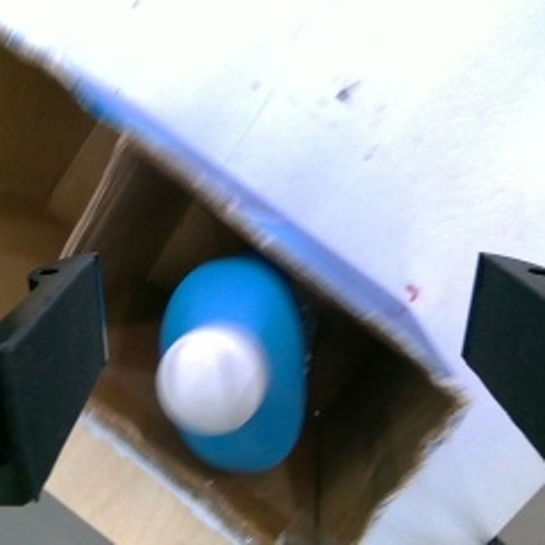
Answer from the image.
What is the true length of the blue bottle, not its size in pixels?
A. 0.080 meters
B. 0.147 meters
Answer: A
